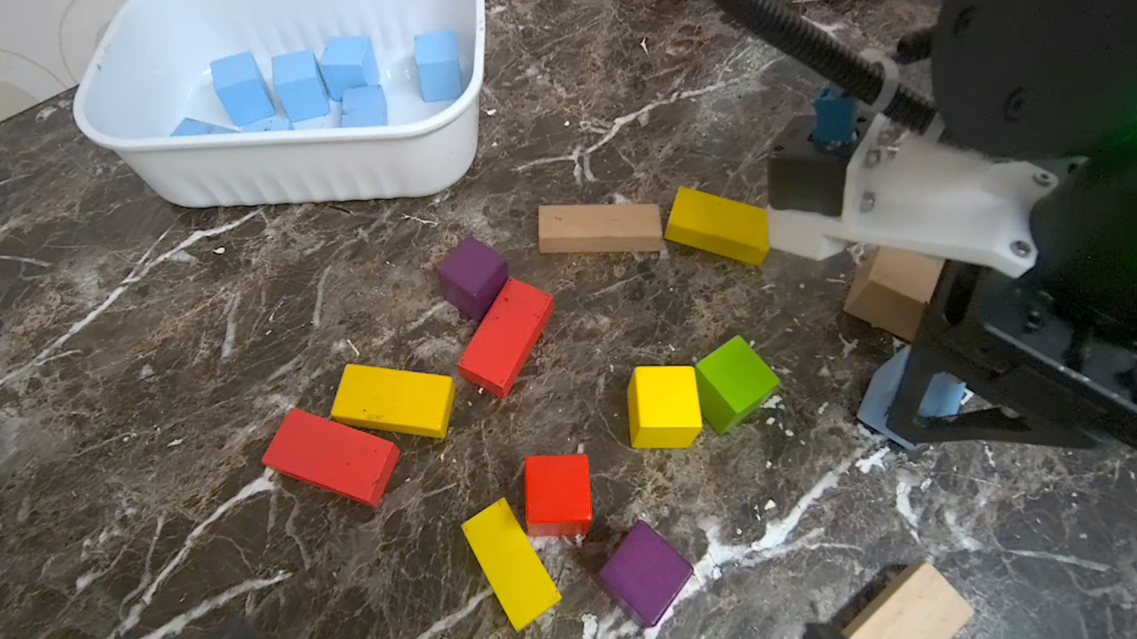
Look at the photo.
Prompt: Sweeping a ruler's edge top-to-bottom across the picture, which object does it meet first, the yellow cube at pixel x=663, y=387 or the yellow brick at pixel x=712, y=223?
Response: The yellow brick

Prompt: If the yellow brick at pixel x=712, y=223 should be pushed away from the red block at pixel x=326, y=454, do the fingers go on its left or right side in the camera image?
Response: Left

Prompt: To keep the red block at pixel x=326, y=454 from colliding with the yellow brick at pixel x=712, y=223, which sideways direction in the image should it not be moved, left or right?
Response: Right

